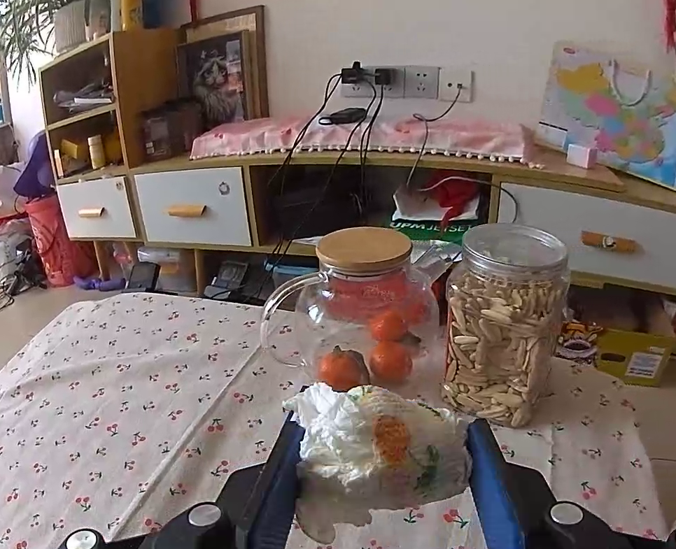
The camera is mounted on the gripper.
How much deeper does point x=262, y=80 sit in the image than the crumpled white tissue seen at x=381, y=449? 105.1 cm
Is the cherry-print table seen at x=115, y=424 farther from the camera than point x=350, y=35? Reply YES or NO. NO
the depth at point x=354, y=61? 104.5 cm
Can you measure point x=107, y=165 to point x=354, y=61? 79.9 cm
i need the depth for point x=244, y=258 111.5 cm
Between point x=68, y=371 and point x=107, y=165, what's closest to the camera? point x=68, y=371
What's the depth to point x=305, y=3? 100.5 cm
